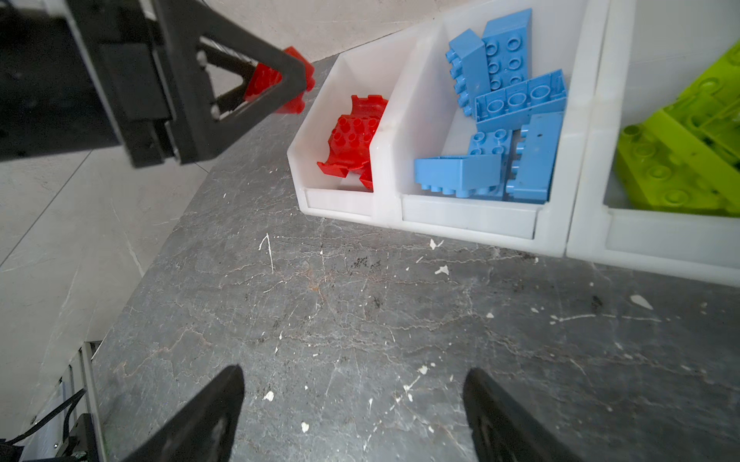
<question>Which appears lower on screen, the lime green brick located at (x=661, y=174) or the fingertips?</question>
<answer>The fingertips.</answer>
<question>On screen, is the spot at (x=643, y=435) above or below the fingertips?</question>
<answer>Below.</answer>
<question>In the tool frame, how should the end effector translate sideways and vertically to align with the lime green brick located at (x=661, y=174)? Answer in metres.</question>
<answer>right 0.173, then up 0.049</answer>
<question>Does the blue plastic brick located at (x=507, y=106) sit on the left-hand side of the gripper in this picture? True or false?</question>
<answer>False.</answer>
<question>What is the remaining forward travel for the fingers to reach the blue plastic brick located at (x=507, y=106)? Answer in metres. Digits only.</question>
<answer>0.183</answer>
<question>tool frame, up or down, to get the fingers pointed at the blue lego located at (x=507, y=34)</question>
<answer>up</answer>
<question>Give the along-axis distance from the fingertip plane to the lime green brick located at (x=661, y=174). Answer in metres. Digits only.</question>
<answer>0.079</answer>
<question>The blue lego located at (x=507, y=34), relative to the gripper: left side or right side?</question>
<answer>right</answer>
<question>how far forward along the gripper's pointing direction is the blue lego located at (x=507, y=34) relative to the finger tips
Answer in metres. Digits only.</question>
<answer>0.180</answer>
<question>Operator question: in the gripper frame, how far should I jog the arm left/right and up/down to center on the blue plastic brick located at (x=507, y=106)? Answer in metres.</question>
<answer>right 0.136, then up 0.077</answer>
